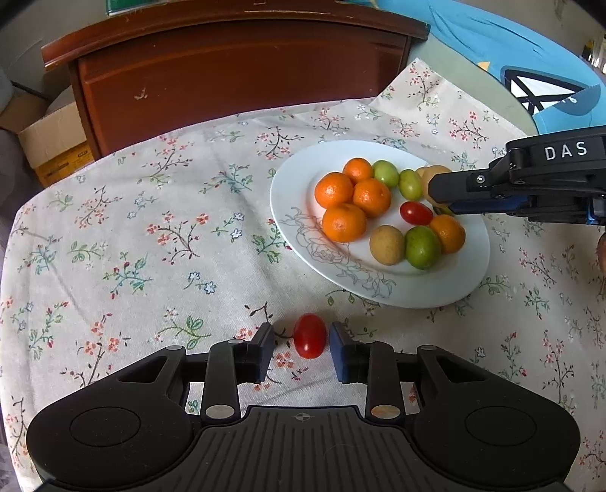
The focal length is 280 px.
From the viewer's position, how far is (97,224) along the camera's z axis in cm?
21.0

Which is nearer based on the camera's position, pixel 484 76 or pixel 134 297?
pixel 134 297

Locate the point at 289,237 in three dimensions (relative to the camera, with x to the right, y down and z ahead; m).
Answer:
(-0.011, -0.017, 0.201)

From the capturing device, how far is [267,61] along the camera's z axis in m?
0.271

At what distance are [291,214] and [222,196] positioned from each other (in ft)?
0.222

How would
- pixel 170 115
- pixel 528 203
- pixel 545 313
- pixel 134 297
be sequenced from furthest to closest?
1. pixel 170 115
2. pixel 545 313
3. pixel 134 297
4. pixel 528 203

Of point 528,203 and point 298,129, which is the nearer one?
point 528,203

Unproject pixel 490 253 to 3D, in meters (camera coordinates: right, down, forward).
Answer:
(0.185, -0.008, 0.237)

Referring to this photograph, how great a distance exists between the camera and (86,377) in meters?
0.135

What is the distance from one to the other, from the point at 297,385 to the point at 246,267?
90 mm

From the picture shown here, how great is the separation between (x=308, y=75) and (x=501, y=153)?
0.906 feet

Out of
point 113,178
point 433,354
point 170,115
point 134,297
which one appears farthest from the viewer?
point 170,115

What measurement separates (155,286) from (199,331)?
0.164 feet

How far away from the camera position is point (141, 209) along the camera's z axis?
22.6 centimetres

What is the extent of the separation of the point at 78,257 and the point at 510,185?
1.015 feet

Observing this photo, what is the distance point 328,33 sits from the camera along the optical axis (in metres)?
0.267

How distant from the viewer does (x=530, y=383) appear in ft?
0.516

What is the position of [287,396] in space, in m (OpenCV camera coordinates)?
(-0.010, 0.078, 0.150)

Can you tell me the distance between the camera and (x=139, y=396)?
0.060 metres

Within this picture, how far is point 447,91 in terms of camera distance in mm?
320

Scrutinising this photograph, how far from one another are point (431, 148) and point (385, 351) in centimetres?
33.5

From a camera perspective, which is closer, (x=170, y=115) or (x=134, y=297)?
(x=134, y=297)

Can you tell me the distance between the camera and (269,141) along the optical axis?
294mm
